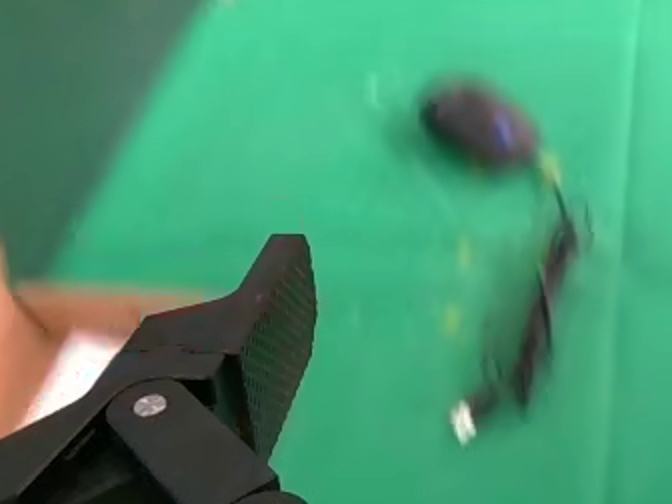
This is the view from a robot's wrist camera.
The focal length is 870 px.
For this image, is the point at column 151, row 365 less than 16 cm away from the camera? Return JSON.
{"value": true}
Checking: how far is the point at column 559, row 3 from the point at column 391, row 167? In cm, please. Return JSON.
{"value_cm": 22.7}
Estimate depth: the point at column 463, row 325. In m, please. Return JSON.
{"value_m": 0.585}
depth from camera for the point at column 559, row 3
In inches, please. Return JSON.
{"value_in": 29.5}
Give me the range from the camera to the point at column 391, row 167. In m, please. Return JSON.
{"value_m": 0.689}
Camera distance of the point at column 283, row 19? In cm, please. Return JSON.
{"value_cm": 83.5}
